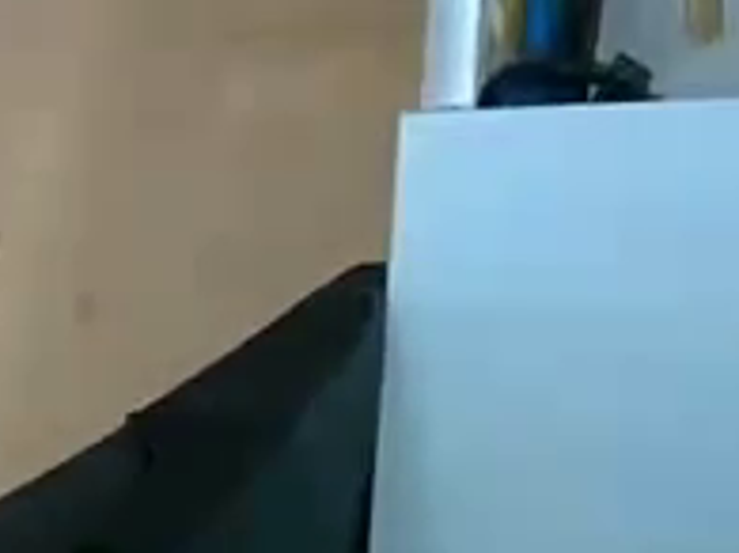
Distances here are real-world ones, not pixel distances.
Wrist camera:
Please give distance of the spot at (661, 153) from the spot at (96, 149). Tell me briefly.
About 9.1 cm, straight-line.
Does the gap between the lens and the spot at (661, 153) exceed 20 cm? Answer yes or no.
no
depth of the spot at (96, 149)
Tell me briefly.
Roughly 16.7 cm from the viewpoint.
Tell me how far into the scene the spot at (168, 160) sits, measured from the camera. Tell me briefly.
It's about 16.4 cm away.
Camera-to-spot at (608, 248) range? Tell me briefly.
I'd say 9.6 cm.
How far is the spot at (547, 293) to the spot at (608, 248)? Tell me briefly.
0.6 cm or so.
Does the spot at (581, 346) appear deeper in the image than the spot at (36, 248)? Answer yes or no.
no
